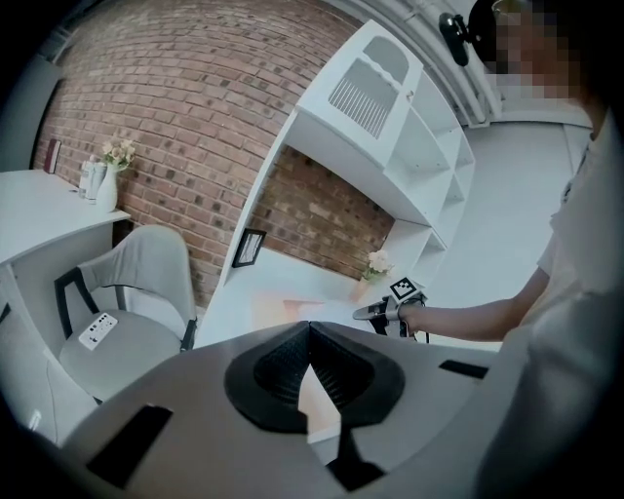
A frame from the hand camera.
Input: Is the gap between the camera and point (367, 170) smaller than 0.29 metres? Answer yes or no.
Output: no
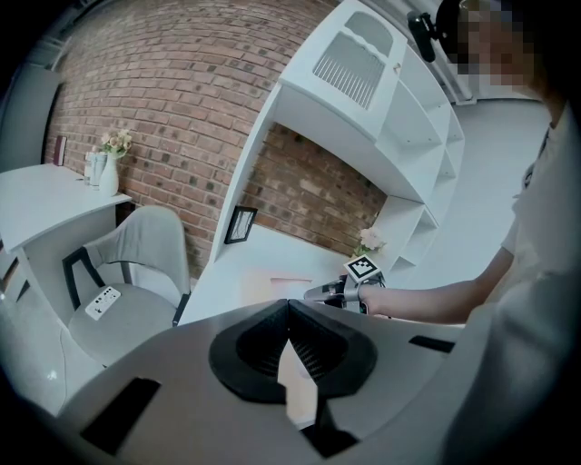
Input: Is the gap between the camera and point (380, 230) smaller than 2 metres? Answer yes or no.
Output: yes
